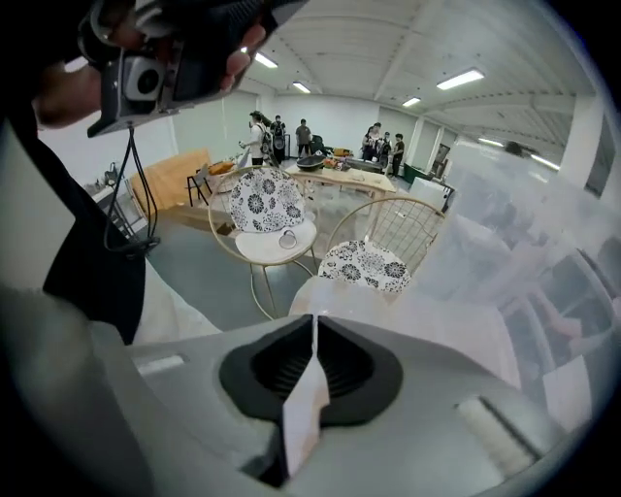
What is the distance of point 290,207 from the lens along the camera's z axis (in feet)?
2.647

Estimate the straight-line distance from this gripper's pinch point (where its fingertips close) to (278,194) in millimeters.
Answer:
781

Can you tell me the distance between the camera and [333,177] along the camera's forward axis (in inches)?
63.75

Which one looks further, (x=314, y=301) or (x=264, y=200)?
(x=264, y=200)

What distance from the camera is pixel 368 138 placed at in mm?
2945

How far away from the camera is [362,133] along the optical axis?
4123 millimetres

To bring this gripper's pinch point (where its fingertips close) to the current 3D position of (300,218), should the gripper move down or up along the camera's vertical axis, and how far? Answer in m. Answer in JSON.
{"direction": "up", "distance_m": 0.192}

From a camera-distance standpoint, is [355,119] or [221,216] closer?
[221,216]

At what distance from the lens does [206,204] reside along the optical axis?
250.6 centimetres

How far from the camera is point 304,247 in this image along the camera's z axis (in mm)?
673

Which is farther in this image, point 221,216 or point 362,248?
point 221,216

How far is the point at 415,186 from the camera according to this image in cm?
323.0

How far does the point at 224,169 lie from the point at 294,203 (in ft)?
8.452

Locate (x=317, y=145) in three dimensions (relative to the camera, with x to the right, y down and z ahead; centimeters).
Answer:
(6.3, -206.3, 271.2)

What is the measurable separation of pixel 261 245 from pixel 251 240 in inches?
2.28

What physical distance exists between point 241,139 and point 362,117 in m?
3.937

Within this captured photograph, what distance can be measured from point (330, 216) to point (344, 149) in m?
3.705

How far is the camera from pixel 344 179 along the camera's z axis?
1621mm

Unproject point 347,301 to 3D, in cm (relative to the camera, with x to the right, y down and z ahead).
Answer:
(6.8, 11.7, 28.5)

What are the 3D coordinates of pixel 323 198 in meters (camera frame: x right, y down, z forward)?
(0.184, -0.949, 2.955)

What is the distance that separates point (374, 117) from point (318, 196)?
12.091 ft

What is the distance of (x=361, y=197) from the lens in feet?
10.339

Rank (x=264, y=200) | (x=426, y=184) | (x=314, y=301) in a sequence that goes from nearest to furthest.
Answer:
(x=314, y=301), (x=264, y=200), (x=426, y=184)

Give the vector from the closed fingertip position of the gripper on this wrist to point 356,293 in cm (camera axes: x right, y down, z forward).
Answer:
(9.7, 5.3, 19.3)

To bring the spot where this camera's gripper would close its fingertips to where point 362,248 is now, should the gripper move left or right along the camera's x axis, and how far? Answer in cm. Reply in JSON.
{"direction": "right", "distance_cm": 22.3}

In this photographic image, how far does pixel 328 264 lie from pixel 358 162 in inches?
113.84

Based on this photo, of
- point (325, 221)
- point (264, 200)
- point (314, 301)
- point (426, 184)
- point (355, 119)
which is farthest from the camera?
point (355, 119)
